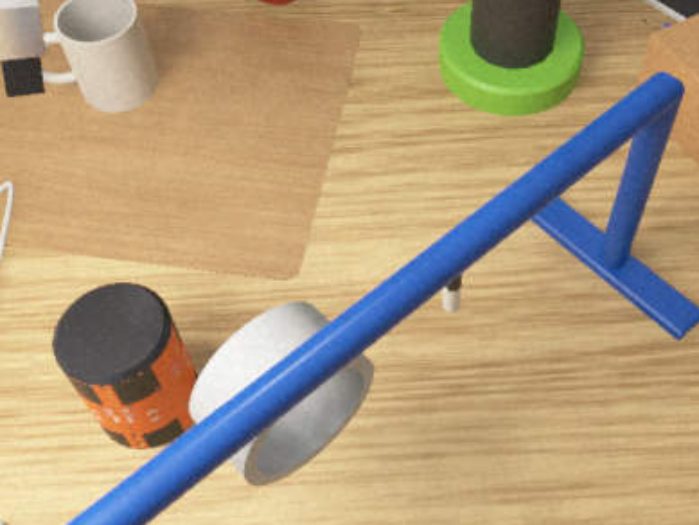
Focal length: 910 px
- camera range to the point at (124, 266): 747 millimeters
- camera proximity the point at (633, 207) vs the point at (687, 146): The point at (633, 207)
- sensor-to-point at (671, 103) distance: 538 millimeters
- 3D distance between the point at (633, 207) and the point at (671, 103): 112 millimeters
